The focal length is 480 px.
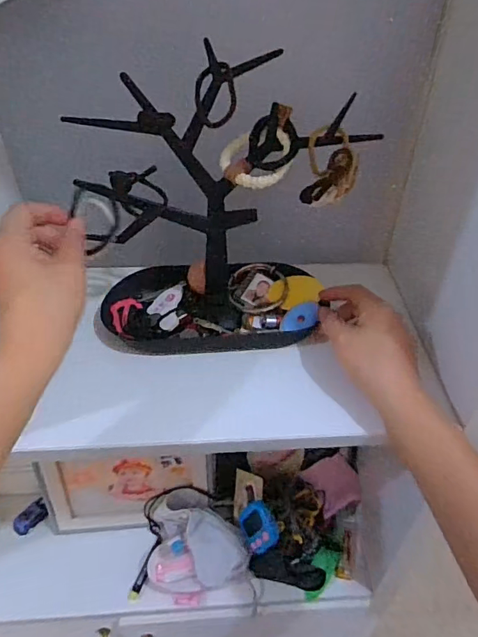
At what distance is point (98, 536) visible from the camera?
2.626 feet

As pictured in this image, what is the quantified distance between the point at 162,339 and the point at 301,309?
0.142m

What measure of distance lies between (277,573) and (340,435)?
39.8 cm

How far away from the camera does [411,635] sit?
50.48 inches

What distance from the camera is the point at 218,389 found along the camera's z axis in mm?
456

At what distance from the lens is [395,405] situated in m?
0.381

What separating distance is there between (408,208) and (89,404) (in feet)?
1.143

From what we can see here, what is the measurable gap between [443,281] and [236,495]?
48.9 cm

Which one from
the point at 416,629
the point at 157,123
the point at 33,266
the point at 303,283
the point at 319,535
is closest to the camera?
the point at 33,266

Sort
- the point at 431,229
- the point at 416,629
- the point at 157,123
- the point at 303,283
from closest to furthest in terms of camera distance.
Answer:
the point at 157,123, the point at 431,229, the point at 303,283, the point at 416,629

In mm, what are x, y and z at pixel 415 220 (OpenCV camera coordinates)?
(170, -94, 447)

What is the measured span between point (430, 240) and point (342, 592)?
0.547m

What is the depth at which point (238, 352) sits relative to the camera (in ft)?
1.579

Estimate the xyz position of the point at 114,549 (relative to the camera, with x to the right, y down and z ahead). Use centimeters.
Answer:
(-20.1, 37.4, 80.2)

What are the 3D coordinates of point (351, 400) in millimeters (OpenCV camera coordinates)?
(100, 72, 424)

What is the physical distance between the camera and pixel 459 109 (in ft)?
1.275

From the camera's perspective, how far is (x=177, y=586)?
2.248ft

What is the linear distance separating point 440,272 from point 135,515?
0.583 m

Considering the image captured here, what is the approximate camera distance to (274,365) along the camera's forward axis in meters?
0.468

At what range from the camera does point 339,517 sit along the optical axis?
75.2 cm

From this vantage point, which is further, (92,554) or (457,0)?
(92,554)

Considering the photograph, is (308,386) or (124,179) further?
(308,386)

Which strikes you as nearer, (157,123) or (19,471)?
(157,123)
